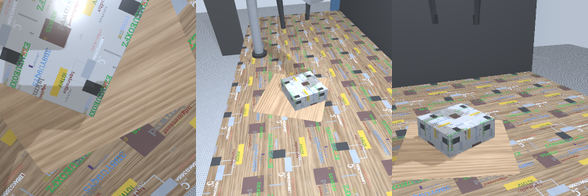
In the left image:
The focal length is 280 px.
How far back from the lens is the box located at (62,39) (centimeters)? Approximately 32.2 centimeters.
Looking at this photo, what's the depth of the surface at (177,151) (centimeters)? Approximately 46.3 centimeters.
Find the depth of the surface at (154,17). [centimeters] Approximately 38.2 centimeters.
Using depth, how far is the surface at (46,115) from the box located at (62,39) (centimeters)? Approximately 14.0 centimeters.
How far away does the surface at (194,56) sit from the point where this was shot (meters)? Approximately 0.407 meters.
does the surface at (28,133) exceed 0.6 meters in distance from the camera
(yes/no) No.
